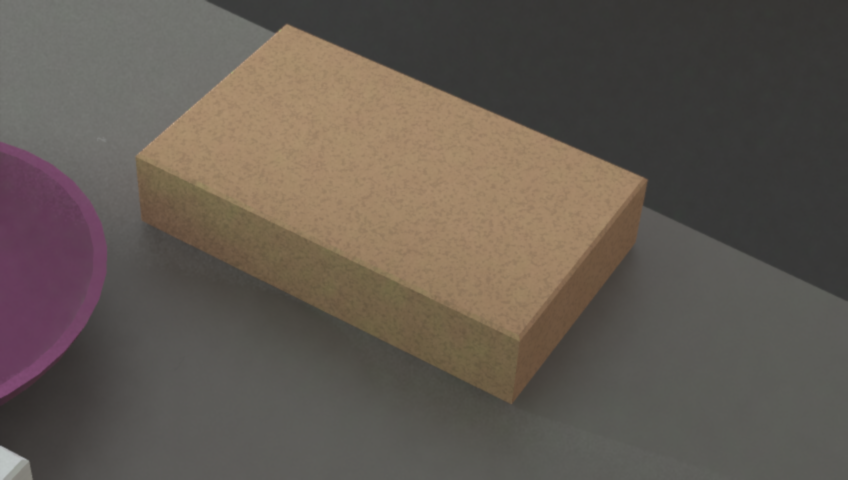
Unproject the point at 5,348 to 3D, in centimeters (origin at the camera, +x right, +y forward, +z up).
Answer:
(-9.4, 38.0, -2.4)

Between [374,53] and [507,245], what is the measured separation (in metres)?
1.603

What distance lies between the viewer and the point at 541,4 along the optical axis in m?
2.054

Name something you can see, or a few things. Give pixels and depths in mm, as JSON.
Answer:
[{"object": "box", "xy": [394, 207], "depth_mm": 392}]

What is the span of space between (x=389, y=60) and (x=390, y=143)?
156.6 centimetres

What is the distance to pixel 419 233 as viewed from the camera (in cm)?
38.6

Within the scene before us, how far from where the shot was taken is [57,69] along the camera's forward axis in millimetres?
457

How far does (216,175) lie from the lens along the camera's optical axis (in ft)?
1.301

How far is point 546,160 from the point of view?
0.406 meters

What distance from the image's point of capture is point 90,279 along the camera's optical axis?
371 millimetres

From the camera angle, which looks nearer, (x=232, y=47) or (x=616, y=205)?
(x=616, y=205)

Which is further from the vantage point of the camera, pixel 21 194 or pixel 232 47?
pixel 232 47

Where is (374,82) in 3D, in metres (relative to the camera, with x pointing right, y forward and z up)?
(-0.012, 0.424, 0.040)

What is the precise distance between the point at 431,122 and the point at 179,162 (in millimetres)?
62

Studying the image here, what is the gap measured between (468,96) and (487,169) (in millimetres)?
1528

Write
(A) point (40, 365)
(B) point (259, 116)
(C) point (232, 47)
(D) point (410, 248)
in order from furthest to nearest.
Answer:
(C) point (232, 47), (B) point (259, 116), (D) point (410, 248), (A) point (40, 365)

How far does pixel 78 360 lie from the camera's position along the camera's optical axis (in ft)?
1.259

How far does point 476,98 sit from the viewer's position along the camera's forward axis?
6.302ft
